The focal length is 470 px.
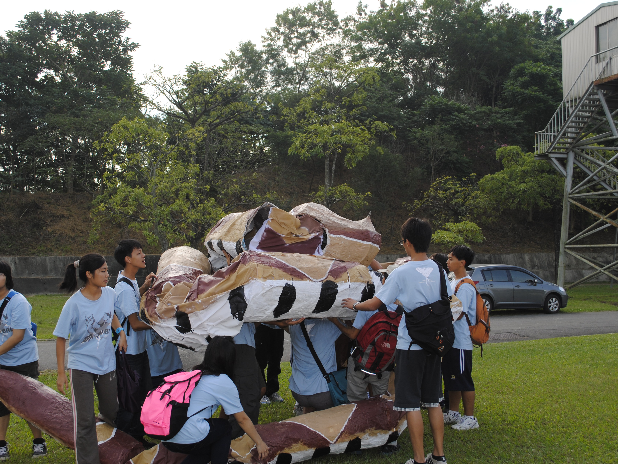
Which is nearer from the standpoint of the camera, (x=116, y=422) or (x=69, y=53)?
(x=116, y=422)

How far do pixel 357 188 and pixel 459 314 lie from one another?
19.7 meters

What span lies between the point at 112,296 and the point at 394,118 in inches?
942

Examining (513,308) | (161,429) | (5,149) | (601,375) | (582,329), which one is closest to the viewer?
(161,429)

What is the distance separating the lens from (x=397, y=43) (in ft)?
99.1

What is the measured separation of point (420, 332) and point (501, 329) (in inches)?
349

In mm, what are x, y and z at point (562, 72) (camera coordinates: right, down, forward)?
(12206, -7718, 23342)

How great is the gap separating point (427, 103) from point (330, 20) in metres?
8.03

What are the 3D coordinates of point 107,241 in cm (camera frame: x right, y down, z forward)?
(-888, 41, 2065)

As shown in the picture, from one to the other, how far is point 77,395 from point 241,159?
15768 millimetres

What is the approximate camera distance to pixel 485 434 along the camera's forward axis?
4.49m

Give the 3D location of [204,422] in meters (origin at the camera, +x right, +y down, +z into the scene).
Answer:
(-0.71, 1.30, 3.22)

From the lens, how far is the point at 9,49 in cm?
2143

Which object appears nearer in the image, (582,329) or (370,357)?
(370,357)

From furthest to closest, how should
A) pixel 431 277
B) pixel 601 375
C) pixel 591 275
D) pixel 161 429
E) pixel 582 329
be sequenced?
1. pixel 591 275
2. pixel 582 329
3. pixel 601 375
4. pixel 431 277
5. pixel 161 429

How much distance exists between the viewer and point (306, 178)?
2661 cm

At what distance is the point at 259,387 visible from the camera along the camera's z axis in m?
3.83

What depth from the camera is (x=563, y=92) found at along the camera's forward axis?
19.9m

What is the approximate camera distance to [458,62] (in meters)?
30.8

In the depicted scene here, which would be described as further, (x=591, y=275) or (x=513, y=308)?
(x=591, y=275)

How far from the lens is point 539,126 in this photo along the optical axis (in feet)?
90.3

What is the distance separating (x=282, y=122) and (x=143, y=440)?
23.6 m

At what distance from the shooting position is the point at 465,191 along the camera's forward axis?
21.4 metres
